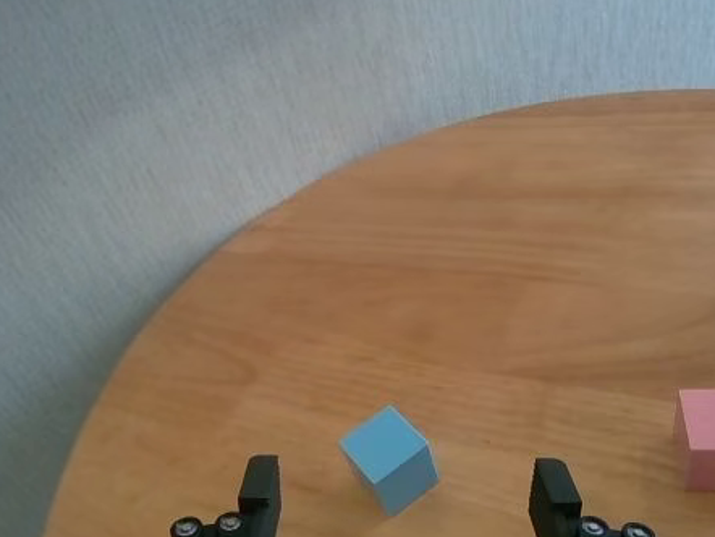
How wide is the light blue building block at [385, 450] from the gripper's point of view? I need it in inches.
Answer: 1.2 in
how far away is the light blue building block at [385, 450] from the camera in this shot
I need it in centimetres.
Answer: 28.0 cm
